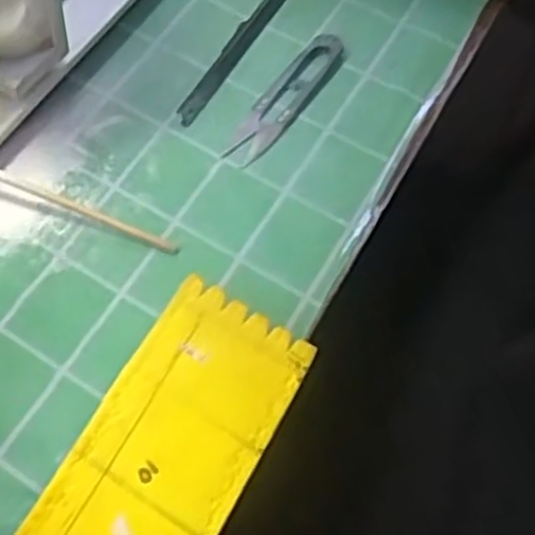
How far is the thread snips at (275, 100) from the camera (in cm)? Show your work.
Edge pixels: (338, 38), (236, 159)
True size ≈ 9.0 cm
Size in pixels = √((338 - 236)² + (159 - 38)²) = 158 px
Focal length ≈ 800 px
Depth = focal length × true size / size in pixels = 800 × 9.0 / 158 = 45.6 cm
